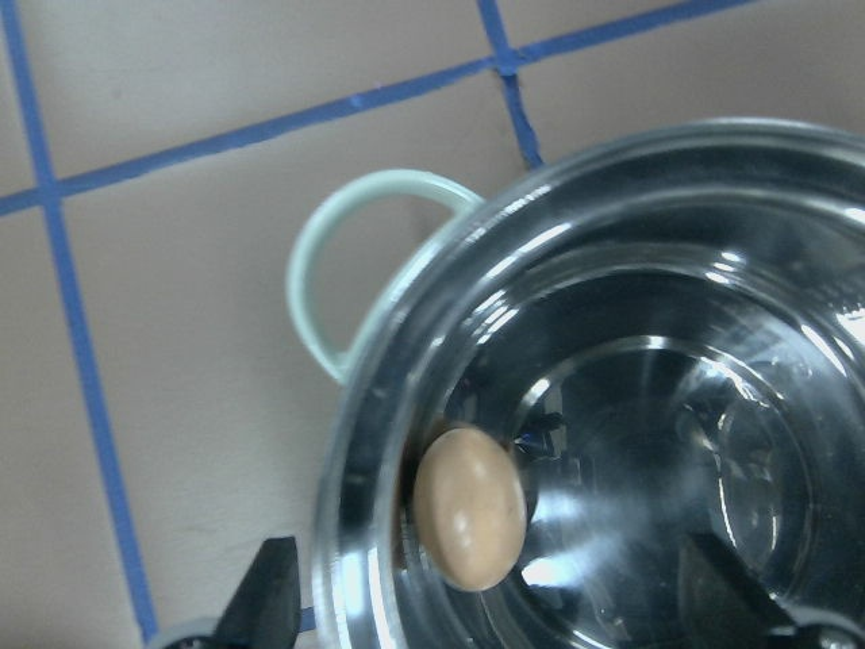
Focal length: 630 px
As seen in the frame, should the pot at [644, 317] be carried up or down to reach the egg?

Down

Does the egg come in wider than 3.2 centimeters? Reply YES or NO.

YES

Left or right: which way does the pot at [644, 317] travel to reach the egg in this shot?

Left

